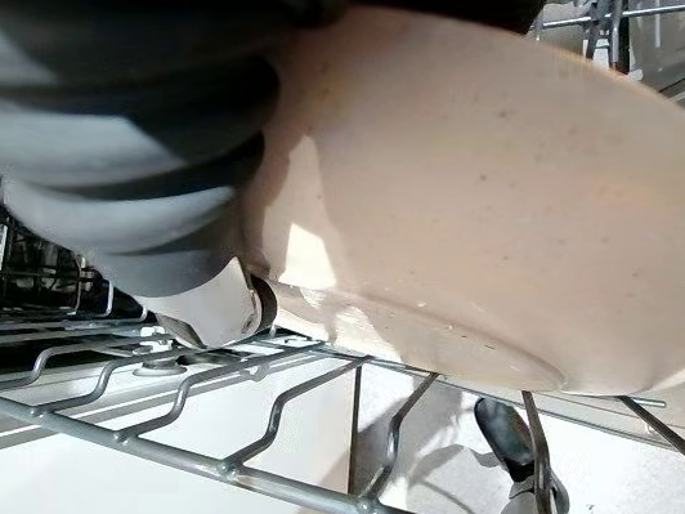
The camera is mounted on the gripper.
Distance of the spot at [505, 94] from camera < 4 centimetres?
no
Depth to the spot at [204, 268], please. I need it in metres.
I'd say 0.094 metres.
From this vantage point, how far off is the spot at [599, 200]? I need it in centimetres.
That's 9.2 centimetres.
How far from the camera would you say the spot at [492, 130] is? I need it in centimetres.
Roughly 8.0 centimetres from the viewpoint.
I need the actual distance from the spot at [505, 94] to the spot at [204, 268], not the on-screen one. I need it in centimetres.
About 7.0 centimetres.
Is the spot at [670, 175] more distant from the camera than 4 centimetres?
yes
